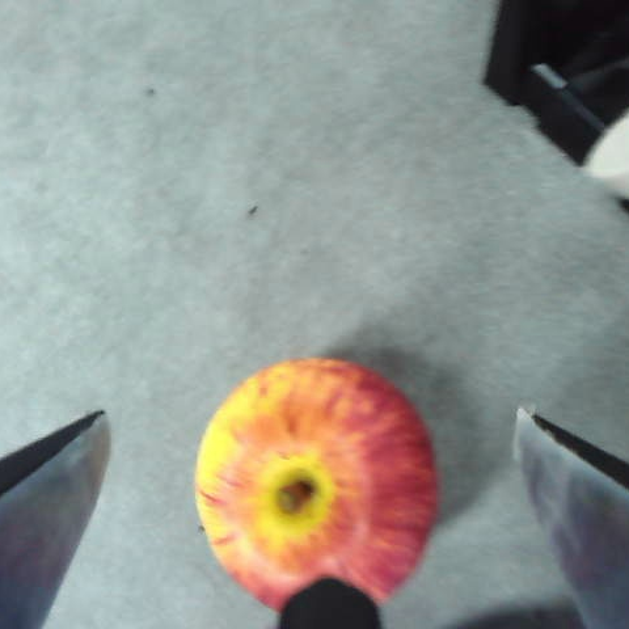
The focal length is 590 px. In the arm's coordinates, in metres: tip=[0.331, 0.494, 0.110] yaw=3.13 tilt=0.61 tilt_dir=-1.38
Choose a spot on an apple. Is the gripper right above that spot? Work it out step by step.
Apple: at (319, 477)
Going straight down, the gripper lands at: (331, 430)
Offset right in the picture ≈ -0.003 m
Offset up in the picture ≈ -0.012 m
Picture right, in the arm's axes = (cos(yaw), sin(yaw)) = (cos(3.13), sin(3.13)) = (-1.000, 0.012)
Picture up, in the arm's axes = (-sin(yaw), cos(yaw)) = (-0.012, -1.000)
Move = offset right · picture right + offset up · picture up = -0.003 · (-1.000, 0.012) + (-0.012) · (-0.012, -1.000) = (0.003, 0.012) m
Target = tip + move = (0.331, 0.494) + (0.003, 0.012) = (0.334, 0.506) m
Distance to move = √(0.003² + 0.012²) = 0.012 m
Lined up (within 0.02 m)? 0.012 < 0.02, so yes
